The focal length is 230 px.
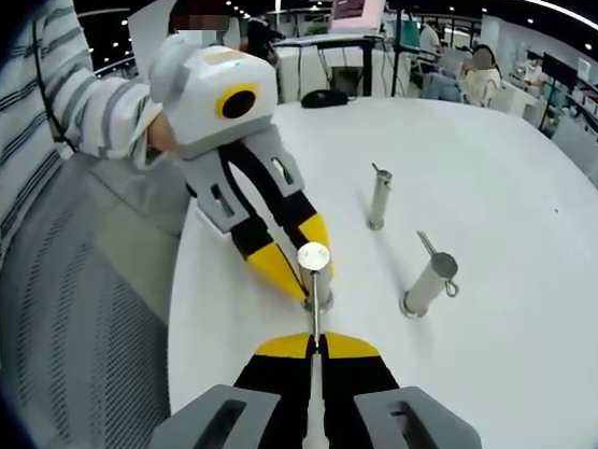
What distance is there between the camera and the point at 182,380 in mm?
138

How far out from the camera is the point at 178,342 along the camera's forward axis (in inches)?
6.34

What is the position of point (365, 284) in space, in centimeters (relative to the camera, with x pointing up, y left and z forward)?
(-5.1, -5.6, 18.4)

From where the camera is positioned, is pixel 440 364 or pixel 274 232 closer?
pixel 440 364

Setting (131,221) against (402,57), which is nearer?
(131,221)

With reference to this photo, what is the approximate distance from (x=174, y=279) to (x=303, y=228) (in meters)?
0.149

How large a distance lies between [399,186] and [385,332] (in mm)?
183

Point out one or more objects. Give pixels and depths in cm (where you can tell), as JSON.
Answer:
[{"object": "cotter pin", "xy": [316, 321]}, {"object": "metal pin", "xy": [315, 272], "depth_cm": 13.0}]

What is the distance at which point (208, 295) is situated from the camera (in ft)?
0.631

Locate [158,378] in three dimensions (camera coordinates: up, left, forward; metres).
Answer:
(-0.154, 0.148, 0.161)

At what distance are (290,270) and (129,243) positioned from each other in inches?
7.58

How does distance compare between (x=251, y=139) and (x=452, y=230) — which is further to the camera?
(x=452, y=230)

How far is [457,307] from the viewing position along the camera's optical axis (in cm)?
15.5

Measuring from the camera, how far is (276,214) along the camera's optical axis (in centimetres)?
17.2

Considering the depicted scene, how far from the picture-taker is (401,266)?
19.2cm

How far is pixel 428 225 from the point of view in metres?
0.220

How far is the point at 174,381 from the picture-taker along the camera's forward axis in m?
0.136

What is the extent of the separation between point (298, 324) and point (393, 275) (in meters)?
0.093
